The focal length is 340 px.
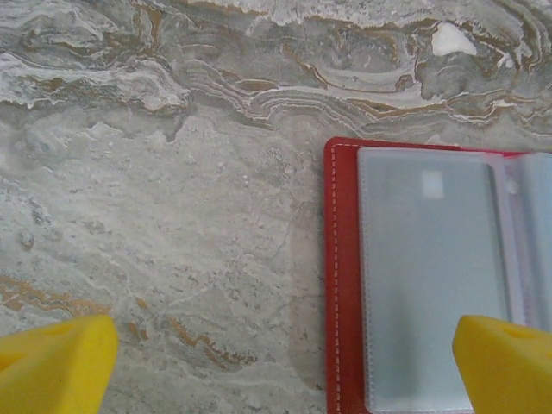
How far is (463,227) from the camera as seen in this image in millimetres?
137

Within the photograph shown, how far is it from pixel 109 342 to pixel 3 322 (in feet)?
0.180

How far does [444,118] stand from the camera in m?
0.148

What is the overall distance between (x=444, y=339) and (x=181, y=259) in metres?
0.103

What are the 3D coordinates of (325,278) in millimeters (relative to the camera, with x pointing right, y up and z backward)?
(17, -27, -128)

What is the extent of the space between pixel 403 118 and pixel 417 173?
25 mm

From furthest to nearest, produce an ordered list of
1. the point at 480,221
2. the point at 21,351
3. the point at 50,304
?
the point at 480,221
the point at 50,304
the point at 21,351

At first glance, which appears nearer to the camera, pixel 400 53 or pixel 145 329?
pixel 145 329

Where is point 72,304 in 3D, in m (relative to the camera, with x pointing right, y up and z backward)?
(-0.073, -0.034, -0.118)

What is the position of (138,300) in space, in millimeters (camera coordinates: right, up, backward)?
(-51, -33, -121)

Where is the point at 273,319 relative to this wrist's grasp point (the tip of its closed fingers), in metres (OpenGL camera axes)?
(-0.004, -0.006, -0.031)

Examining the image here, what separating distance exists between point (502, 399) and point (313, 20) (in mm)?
153

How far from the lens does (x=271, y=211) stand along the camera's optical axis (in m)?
0.132

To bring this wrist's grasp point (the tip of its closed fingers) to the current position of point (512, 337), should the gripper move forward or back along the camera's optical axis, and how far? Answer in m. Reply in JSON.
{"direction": "back", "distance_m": 0.019}

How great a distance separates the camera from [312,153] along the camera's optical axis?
5.44 inches

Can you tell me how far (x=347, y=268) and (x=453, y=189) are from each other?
57mm

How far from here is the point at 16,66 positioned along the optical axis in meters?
0.134

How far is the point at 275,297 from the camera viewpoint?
0.125 meters

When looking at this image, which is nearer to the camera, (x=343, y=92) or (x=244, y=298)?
(x=244, y=298)

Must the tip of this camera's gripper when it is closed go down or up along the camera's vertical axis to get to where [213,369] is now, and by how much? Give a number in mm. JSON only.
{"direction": "down", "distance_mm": 22}

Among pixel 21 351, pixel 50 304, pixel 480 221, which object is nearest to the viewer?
pixel 21 351

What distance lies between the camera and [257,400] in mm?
118

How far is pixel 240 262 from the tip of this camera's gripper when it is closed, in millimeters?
40

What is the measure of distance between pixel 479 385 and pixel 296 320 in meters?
0.060

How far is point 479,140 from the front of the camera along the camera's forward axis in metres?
0.147

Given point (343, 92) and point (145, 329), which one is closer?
point (145, 329)

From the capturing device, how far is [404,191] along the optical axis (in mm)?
138
